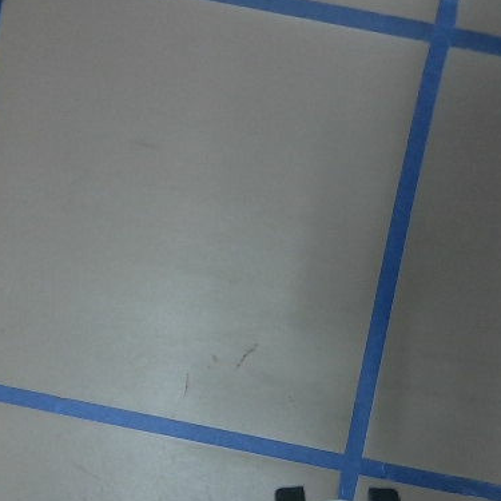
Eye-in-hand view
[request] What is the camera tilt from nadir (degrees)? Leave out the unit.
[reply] 5
